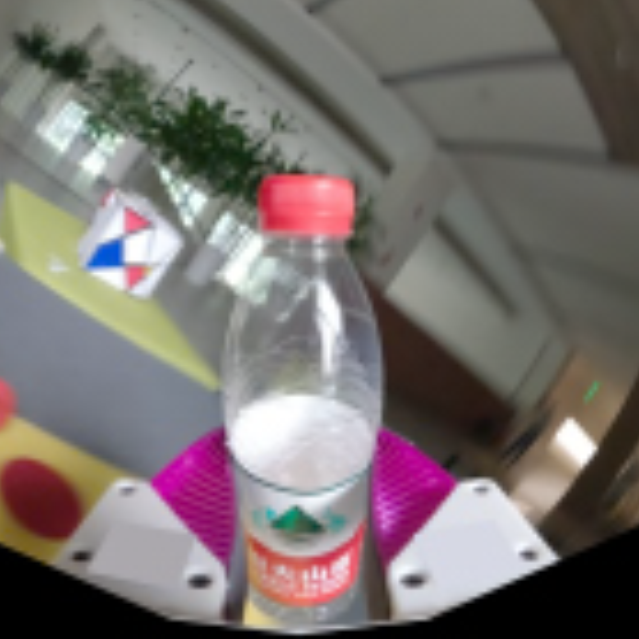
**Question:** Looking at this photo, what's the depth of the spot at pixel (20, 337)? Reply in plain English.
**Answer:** Maybe 0.49 metres.

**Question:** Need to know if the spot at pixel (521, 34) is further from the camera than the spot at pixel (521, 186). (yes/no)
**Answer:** No.

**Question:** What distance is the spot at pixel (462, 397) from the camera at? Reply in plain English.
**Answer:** Estimated at 7.20 metres.

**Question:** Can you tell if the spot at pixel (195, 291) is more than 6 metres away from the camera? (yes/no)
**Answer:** No.

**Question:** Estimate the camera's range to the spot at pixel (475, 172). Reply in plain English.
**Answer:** 4.58 metres.

